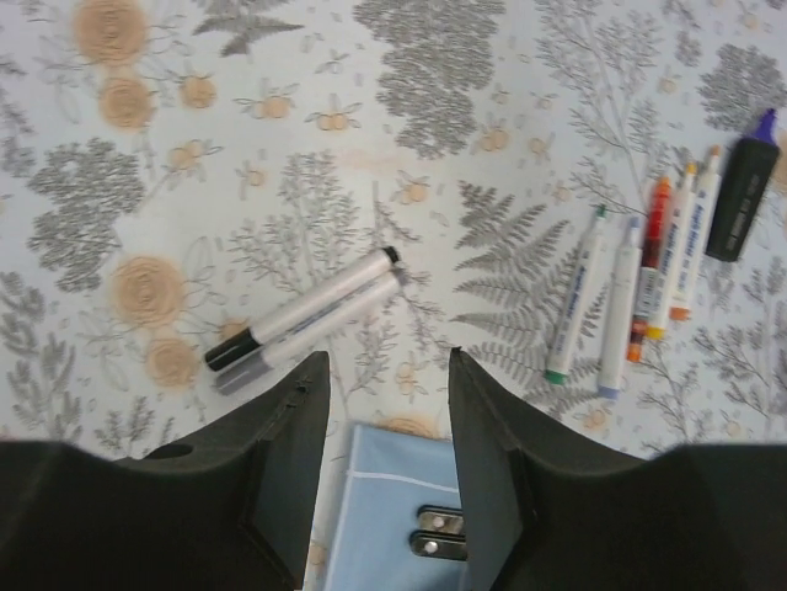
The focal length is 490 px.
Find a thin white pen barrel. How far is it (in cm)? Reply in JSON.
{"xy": [375, 264], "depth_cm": 27.1}
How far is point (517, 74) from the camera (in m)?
0.292
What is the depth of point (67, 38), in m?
0.263
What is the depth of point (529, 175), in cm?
29.3
